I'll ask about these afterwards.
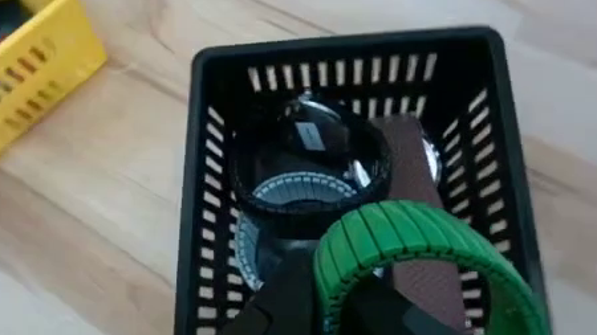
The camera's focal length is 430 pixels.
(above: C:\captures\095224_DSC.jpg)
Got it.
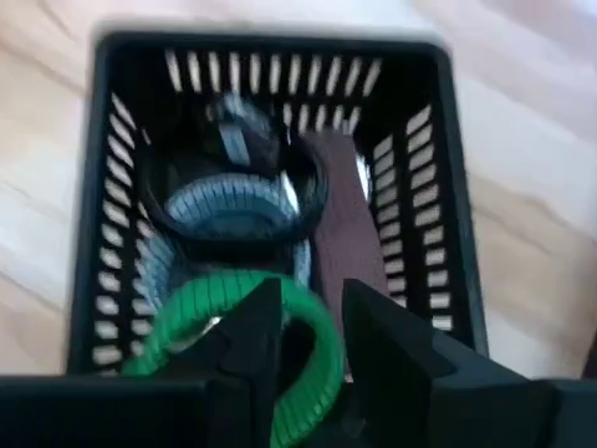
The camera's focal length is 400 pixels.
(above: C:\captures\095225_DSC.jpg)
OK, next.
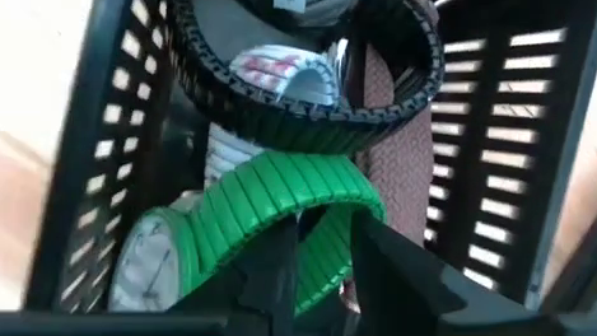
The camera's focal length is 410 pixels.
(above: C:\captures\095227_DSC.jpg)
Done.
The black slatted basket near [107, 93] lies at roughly 0.084m from the camera.
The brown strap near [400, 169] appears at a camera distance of 0.125m.
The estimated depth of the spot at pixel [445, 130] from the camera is 0.140m.
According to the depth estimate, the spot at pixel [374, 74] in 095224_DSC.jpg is 0.177m from the camera.
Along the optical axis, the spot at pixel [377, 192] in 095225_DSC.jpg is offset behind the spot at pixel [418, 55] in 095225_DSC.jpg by 0.032m.
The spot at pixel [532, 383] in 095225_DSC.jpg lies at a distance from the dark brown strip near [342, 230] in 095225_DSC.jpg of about 0.107m.
